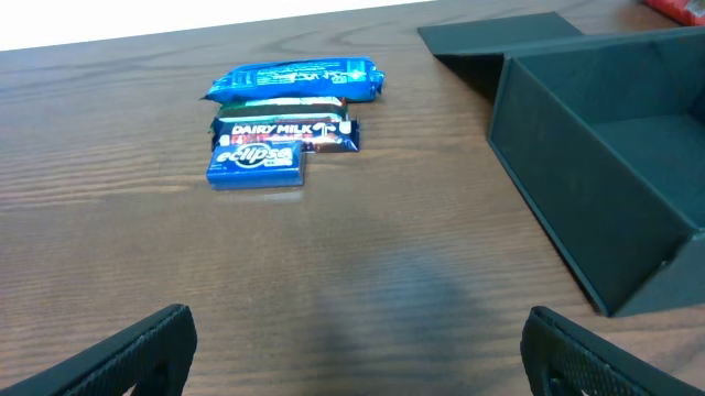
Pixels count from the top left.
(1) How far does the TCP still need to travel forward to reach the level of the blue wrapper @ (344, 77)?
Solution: 0.30 meters
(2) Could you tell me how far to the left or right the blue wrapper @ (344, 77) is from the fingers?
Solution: left: 0.01 meters
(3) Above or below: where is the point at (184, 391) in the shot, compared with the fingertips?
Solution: below
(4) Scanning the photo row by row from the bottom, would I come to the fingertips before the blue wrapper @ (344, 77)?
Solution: yes
